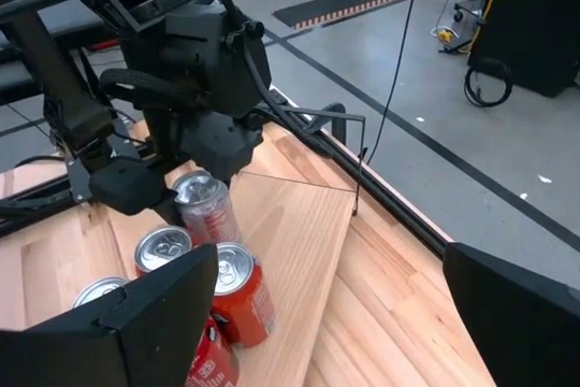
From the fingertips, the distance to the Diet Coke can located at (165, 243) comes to 10.6 inches.
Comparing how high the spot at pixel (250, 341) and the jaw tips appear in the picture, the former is lower.
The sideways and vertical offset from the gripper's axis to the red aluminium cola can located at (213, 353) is 3.3 inches left and 6.6 inches down.
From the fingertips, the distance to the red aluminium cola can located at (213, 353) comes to 8.9 inches.
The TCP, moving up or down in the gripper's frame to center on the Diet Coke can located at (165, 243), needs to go 4.2 inches down.
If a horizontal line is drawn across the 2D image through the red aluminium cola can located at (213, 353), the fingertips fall above it.
